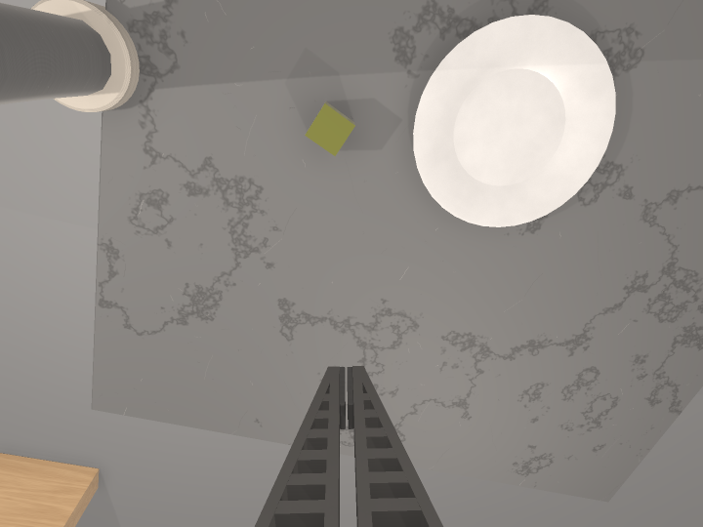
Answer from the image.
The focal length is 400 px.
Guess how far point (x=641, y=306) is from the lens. Approximately 49.5 cm.
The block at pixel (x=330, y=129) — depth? Looks like 36.6 cm.
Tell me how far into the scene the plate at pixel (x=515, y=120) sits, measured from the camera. Roughly 39.5 cm from the viewpoint.
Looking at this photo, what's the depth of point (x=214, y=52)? Roughly 36.6 cm.
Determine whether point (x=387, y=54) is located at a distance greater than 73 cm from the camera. no
